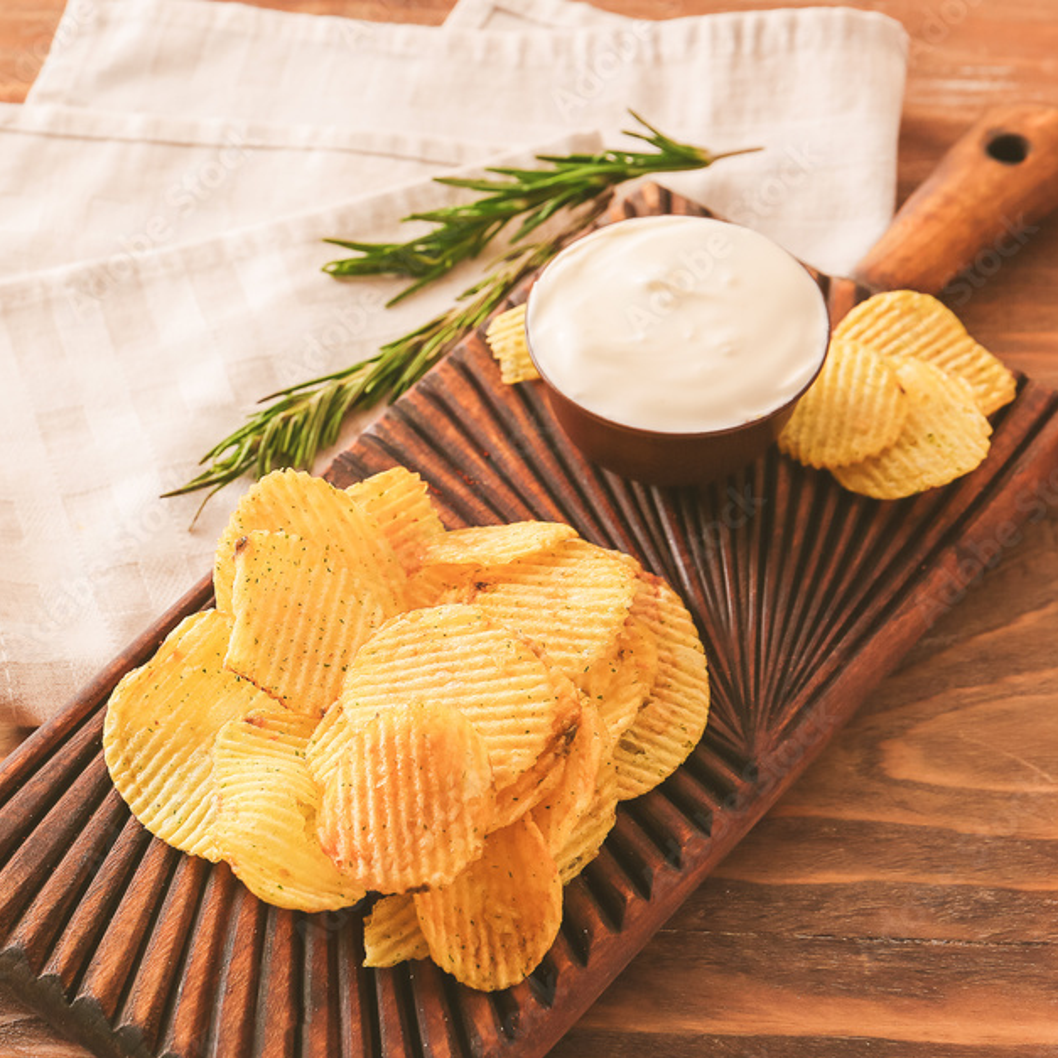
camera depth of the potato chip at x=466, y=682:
477 millimetres
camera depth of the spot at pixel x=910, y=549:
537 millimetres
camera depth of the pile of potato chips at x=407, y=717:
468 millimetres
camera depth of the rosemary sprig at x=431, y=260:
613 millimetres
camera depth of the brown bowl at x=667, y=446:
509 millimetres
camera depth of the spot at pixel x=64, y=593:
569 millimetres
